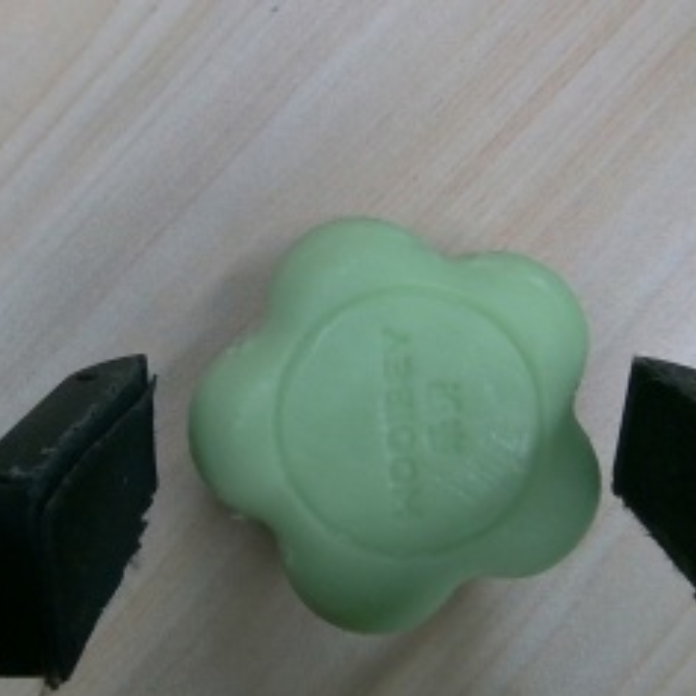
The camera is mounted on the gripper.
Operator: How wide do my fingers need to spread to hold the pale green flower-shaped soap at column 387, row 437? Answer in centimetres. Reply in plain English.
Robot: About 5.7 centimeters, judging by the image.
Operator: Please tell me the depth of the pale green flower-shaped soap at column 387, row 437 as seen from the camera. Answer in centimetres. Reply in plain English.
Robot: I'd estimate 9.1 centimeters.
